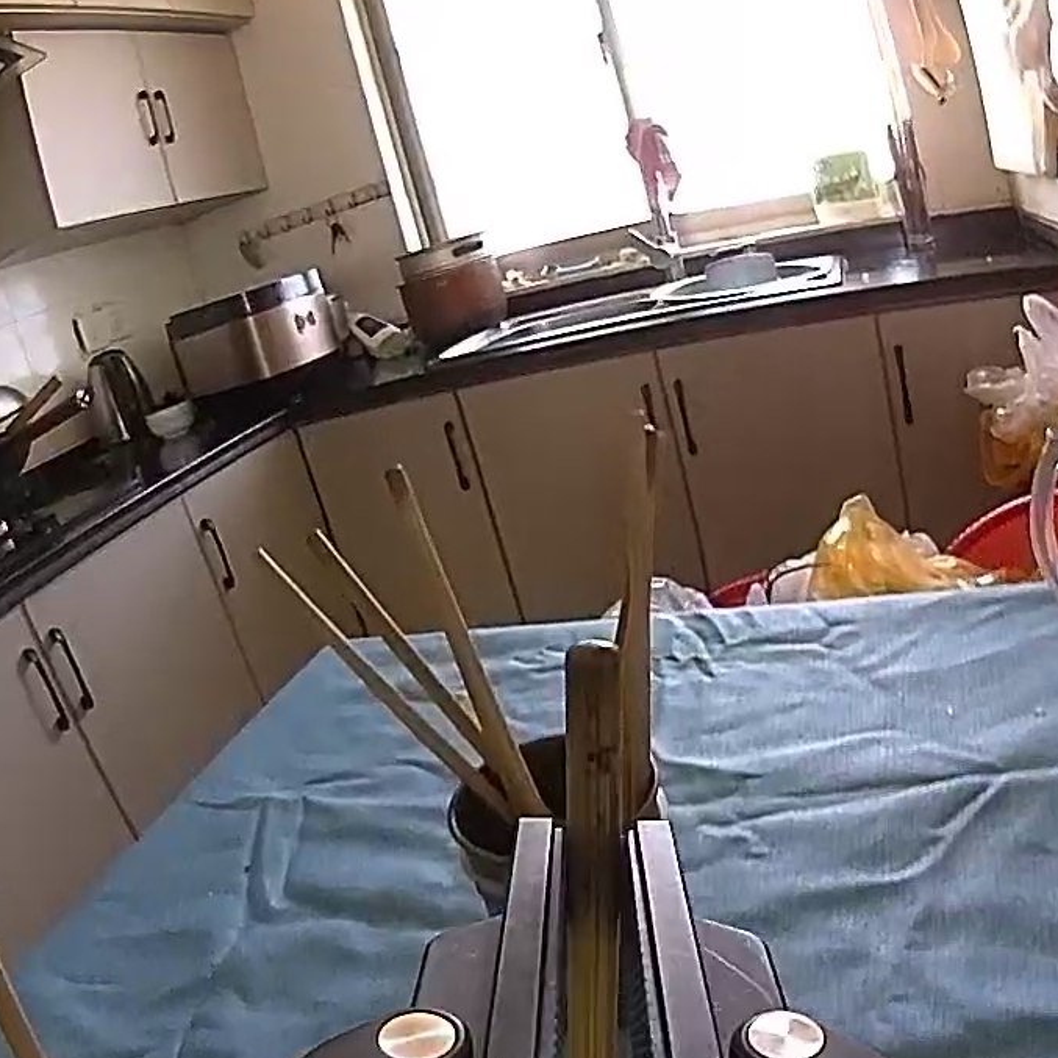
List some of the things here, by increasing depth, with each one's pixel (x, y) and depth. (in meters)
1. yellow plastic bag: [860, 554], 0.941 m
2. silver rice cooker: [286, 325], 1.754 m
3. black electric kettle: [119, 403], 1.866 m
4. metal cooking pot: [452, 291], 1.962 m

